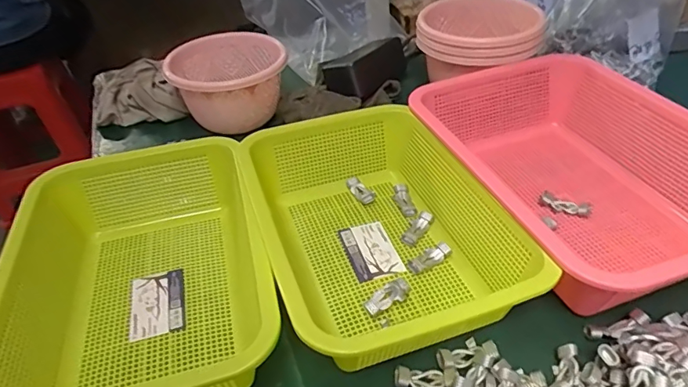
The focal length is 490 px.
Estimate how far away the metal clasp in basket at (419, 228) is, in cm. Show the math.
Opposite edges: (429, 212), (406, 245)
Actual size ≈ 3.8 cm
Apparent size = √((429 − 406)² + (245 − 212)²) = 40 px
Distance = focal length × actual size / apparent size = 490 × 3.8 / 40 = 46.5 cm
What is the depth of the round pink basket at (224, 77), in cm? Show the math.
Opposite edges: (162, 63), (286, 63)
Actual size ≈ 15.9 cm
Apparent size = 286 − 162 = 124 px
Distance = focal length × actual size / apparent size = 490 × 15.9 / 124 = 62.8 cm
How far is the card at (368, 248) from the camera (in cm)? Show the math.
Opposite edges: (360, 225), (383, 276)
Actual size ≈ 5.2 cm
Apparent size = √((383 − 360)² + (276 − 225)²) = 56 px
Distance = focal length × actual size / apparent size = 490 × 5.2 / 56 = 45.5 cm
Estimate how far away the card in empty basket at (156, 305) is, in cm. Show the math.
Opposite edges: (157, 273), (157, 336)
Actual size ≈ 5.3 cm
Apparent size = 336 − 273 = 63 px
Distance = focal length × actual size / apparent size = 490 × 5.3 / 63 = 41.2 cm
